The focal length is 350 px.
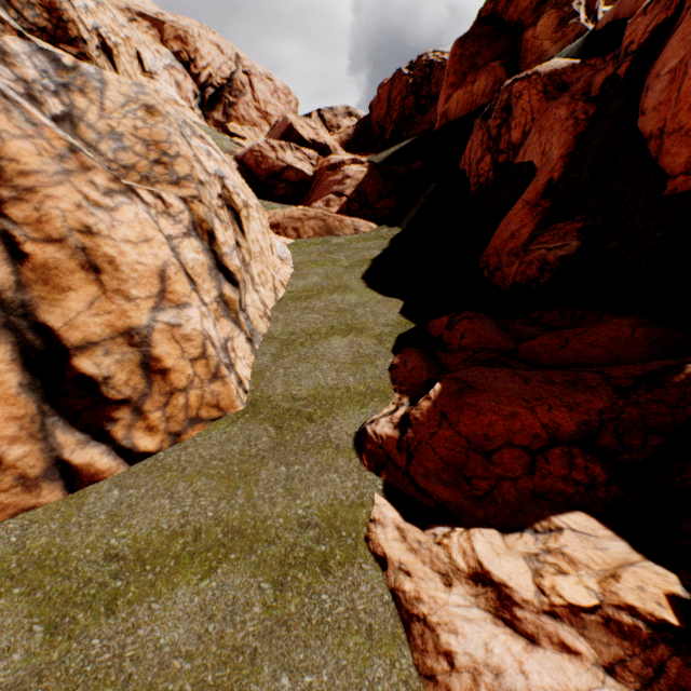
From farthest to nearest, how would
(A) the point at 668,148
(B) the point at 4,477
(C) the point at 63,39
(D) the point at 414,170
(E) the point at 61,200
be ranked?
(C) the point at 63,39
(D) the point at 414,170
(A) the point at 668,148
(E) the point at 61,200
(B) the point at 4,477

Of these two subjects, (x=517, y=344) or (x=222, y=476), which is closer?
(x=222, y=476)

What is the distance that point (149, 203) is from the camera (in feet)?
25.4

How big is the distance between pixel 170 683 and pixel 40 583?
8.47 feet

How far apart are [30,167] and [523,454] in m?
10.2

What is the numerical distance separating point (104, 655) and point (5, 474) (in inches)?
134

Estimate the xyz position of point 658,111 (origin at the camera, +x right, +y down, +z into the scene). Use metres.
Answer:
(7.98, -5.97, 8.82)

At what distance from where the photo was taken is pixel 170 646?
4453mm

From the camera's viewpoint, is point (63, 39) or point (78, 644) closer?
point (78, 644)

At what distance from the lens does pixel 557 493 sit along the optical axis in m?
5.92

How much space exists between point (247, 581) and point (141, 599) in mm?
1465

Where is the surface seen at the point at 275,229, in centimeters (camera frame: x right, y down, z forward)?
(-383, -638, 1898)

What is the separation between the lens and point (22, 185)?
20.1 feet

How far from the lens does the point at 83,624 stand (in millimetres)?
4664

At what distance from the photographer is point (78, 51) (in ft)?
121

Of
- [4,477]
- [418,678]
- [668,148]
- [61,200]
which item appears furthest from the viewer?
[668,148]

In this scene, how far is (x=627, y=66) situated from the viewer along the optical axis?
10.5 m

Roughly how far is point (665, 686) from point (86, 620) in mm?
7126

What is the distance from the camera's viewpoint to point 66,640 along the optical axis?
4523 mm

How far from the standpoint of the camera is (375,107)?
49469mm

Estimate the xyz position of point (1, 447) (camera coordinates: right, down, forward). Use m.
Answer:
(-5.68, 1.68, 5.70)

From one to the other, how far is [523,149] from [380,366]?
36.3ft

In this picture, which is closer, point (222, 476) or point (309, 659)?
point (309, 659)
